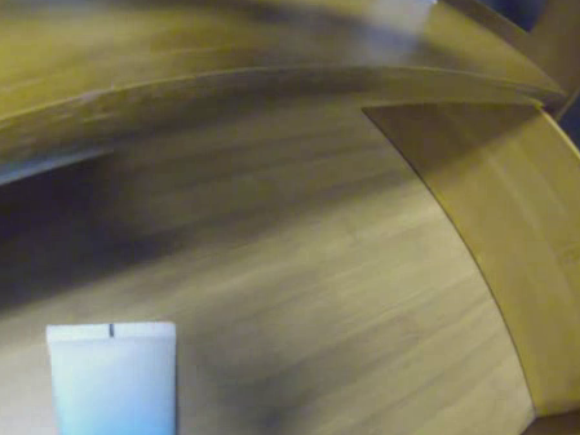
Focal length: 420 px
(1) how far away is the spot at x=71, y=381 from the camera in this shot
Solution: The distance between the lens and the spot at x=71, y=381 is 98mm.
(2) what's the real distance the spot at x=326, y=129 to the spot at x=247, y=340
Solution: Between the spot at x=326, y=129 and the spot at x=247, y=340, the distance is 160mm.
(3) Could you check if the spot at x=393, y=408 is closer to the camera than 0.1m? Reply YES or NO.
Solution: NO
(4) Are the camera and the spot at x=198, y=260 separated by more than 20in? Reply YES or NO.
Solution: NO
